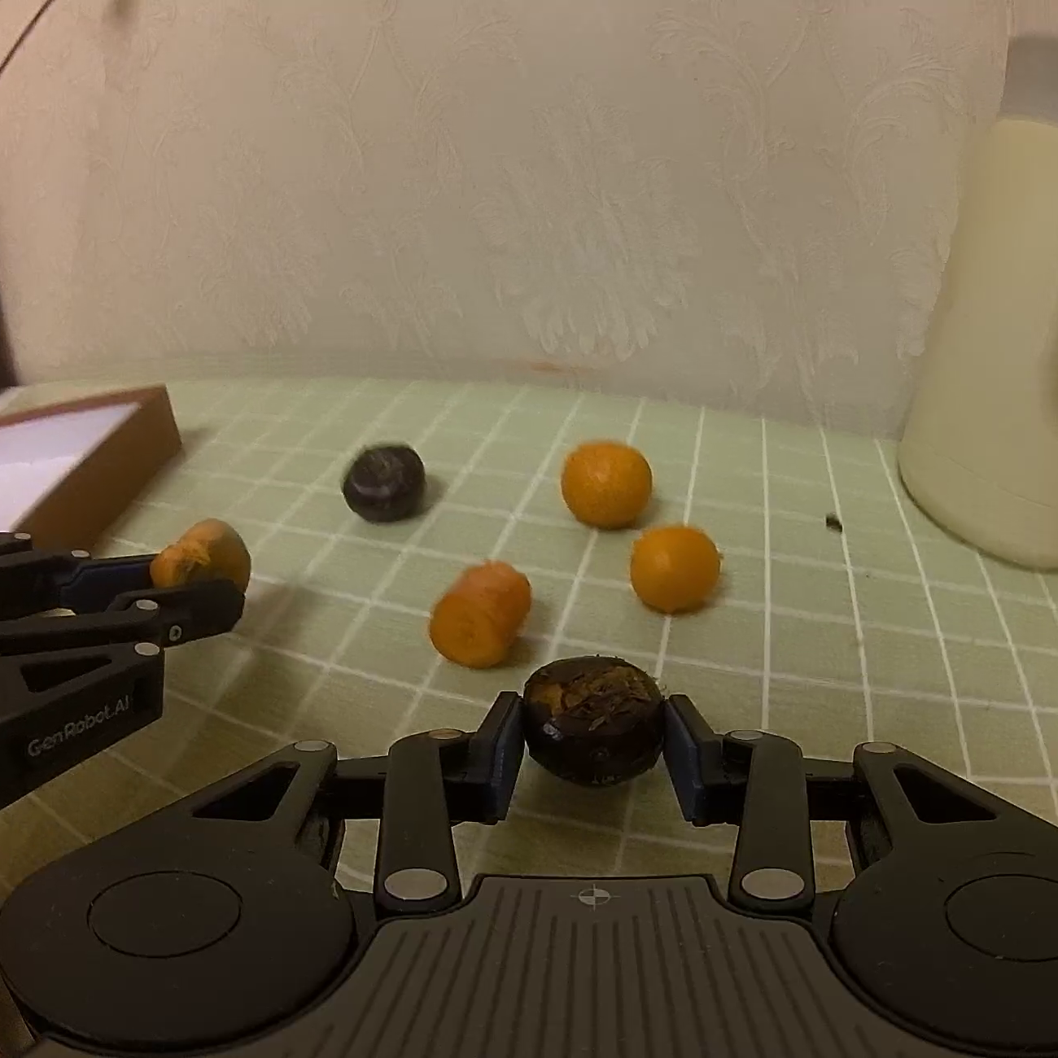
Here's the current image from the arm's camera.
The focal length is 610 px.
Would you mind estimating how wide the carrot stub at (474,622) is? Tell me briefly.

The carrot stub at (474,622): about 1.1 inches.

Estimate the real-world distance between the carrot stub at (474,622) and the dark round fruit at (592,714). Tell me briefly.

Around 3.0 inches.

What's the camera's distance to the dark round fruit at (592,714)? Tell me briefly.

It's 5.3 inches away.

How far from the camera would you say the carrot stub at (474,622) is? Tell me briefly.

Close to 7.8 inches.

